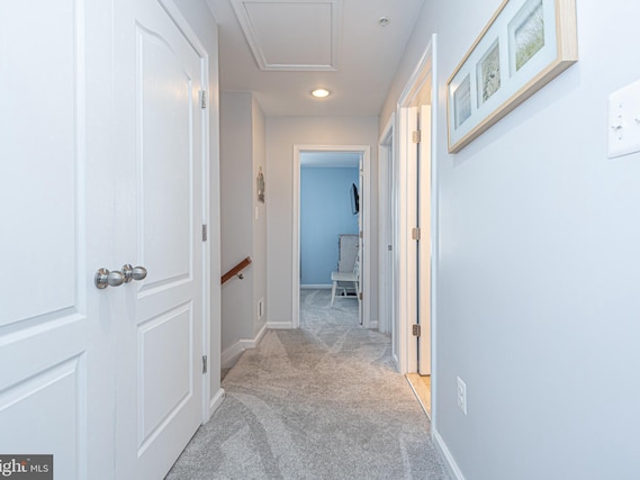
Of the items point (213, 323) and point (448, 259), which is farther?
point (213, 323)

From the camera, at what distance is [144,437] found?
1.42 metres

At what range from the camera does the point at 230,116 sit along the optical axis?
3.53m

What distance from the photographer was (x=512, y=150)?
1.06m

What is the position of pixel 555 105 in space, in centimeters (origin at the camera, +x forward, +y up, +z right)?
(84, 30, 52)

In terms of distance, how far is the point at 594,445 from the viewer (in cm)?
72

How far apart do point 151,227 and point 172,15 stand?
3.01 feet

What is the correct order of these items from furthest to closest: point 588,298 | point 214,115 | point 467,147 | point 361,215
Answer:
point 361,215, point 214,115, point 467,147, point 588,298

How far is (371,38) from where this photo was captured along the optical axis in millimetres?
2485

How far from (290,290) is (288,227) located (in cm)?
68

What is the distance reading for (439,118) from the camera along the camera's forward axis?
5.82 ft

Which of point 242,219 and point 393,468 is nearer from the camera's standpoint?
point 393,468

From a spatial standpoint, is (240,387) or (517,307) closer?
(517,307)

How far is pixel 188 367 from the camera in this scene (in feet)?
6.05

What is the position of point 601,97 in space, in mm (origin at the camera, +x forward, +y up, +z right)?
(685, 260, 513)

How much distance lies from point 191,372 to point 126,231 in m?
0.89

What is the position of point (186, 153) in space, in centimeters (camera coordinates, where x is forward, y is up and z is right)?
(180, 40, -61)

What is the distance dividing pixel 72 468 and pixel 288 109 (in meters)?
3.48

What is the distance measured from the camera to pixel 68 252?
102cm

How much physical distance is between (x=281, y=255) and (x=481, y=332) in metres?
3.06

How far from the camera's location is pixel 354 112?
4035 mm

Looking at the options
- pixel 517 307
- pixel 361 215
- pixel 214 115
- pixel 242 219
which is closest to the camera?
pixel 517 307

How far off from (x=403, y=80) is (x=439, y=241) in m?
1.47
